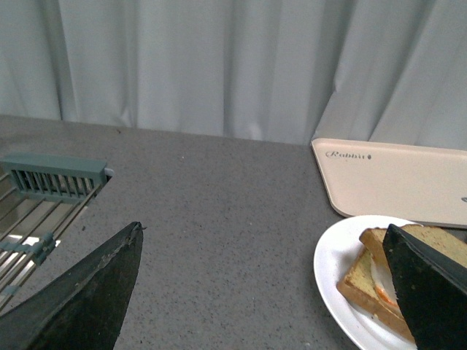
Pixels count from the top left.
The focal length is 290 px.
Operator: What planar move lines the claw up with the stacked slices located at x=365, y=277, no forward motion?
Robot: Right by 13.7 cm, down by 19.0 cm
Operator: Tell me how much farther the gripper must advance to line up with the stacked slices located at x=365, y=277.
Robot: 14.6 cm
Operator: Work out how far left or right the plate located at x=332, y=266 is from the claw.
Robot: Right by 10.9 cm
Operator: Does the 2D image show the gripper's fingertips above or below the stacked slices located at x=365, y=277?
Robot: Above
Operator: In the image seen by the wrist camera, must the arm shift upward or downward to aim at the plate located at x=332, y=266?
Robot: Down
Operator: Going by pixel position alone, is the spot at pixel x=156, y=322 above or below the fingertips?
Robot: Below
